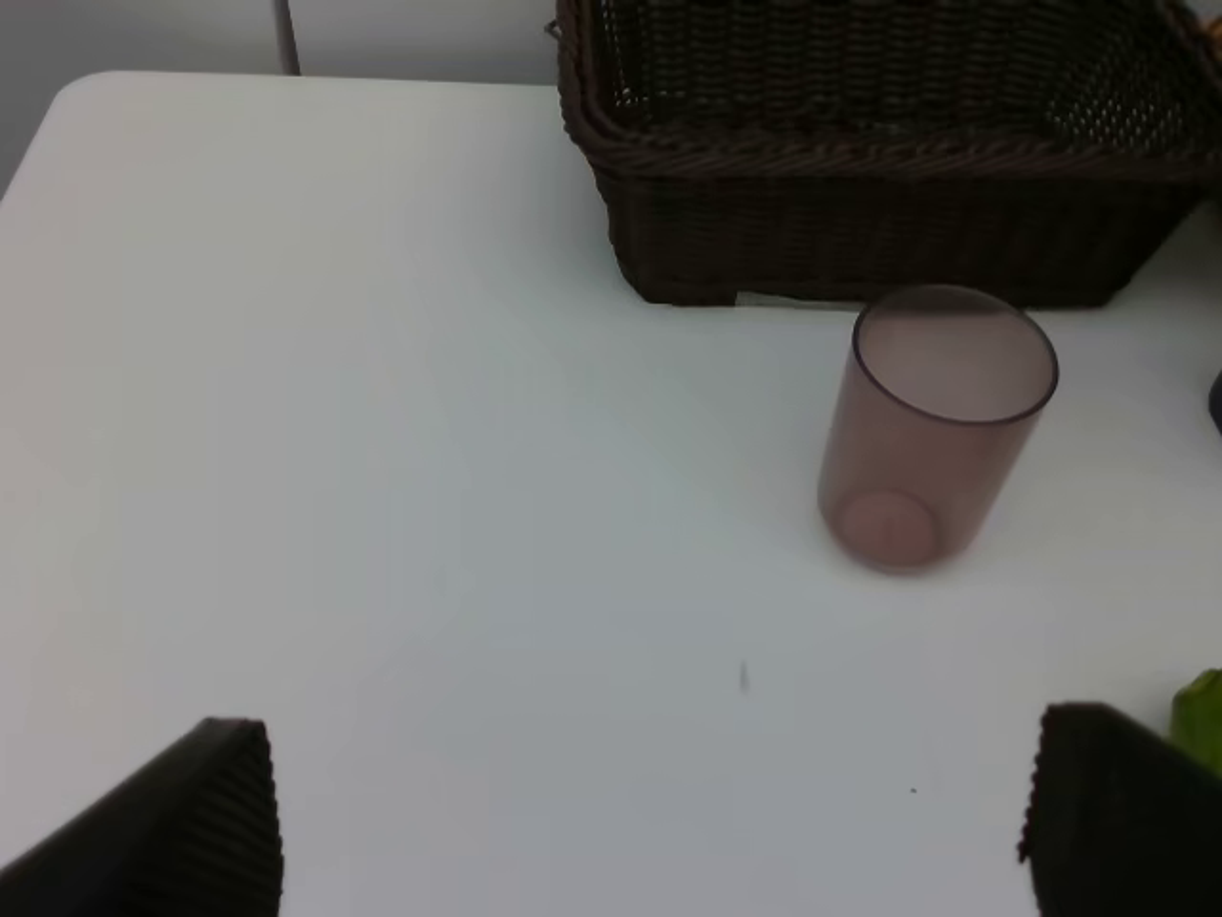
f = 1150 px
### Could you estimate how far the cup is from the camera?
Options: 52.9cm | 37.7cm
37.7cm

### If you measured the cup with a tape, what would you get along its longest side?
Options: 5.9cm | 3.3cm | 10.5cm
10.5cm

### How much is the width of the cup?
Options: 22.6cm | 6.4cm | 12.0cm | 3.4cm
6.4cm

